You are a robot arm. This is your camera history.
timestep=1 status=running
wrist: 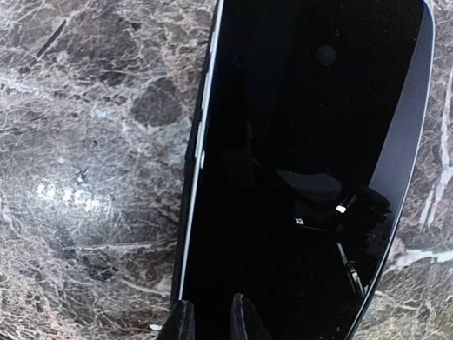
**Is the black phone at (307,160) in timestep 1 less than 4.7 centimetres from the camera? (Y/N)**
N

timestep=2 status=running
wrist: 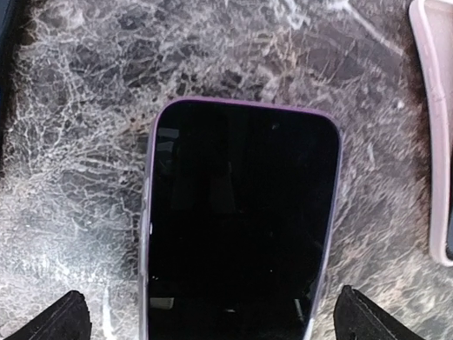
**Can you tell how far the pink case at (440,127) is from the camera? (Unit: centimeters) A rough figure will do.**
12 centimetres

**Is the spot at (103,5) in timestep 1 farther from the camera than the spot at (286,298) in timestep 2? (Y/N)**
N

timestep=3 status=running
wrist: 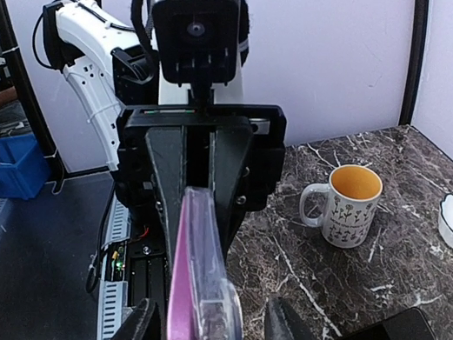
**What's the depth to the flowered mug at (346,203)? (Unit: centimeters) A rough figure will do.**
41 centimetres

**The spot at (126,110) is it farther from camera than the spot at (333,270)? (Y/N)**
N

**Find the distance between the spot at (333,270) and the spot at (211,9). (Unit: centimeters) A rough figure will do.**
45 centimetres

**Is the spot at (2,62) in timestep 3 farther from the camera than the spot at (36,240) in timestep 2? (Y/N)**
Y

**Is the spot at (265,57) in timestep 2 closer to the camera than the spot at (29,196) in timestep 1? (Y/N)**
N

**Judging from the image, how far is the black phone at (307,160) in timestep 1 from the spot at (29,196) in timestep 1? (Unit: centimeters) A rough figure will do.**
10 centimetres

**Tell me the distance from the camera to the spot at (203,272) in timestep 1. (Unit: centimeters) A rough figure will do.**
10 centimetres

